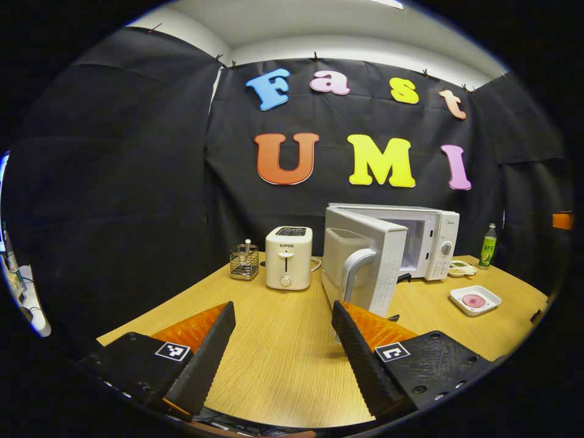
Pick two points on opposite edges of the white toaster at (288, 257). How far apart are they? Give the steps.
Actual span ~ 12.0 cm
Edges: (266, 257), (311, 259)
Span in pixels = sqrt((311 - 266)**2 + (259 - 257)**2) = 45 px
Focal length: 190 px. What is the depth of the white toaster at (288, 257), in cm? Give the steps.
Depth = focal length * actual span / span in pixels = 190 * 12.0 / 45 = 50.7 cm
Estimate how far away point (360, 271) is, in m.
0.234
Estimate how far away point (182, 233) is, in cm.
82.2
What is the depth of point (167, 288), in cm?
73.7
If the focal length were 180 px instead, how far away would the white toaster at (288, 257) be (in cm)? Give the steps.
Depth = focal length * actual span / span in pixels = 180 * 12.0 / 45 = 48.0 cm
